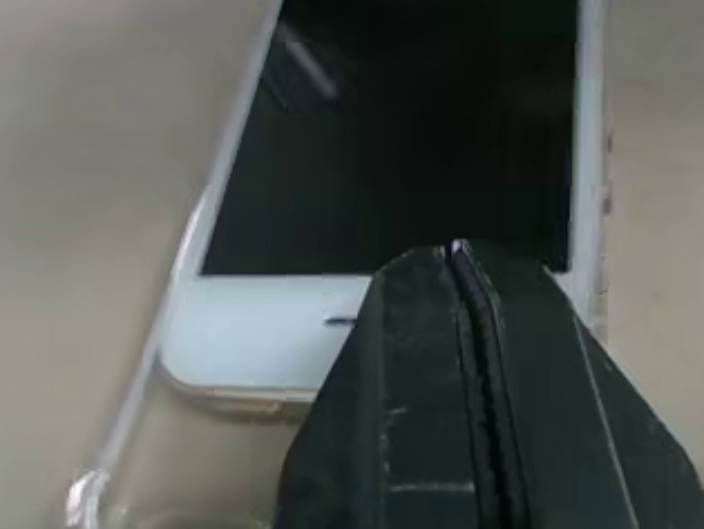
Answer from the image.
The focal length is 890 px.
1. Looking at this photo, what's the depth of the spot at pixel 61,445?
About 11.5 centimetres.
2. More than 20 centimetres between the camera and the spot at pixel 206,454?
no
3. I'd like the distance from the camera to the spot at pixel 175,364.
Close to 11.6 centimetres.
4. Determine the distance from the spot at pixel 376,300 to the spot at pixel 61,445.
I'd say 5.8 centimetres.
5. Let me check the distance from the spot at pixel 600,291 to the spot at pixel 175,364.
Estimated: 5.5 centimetres.
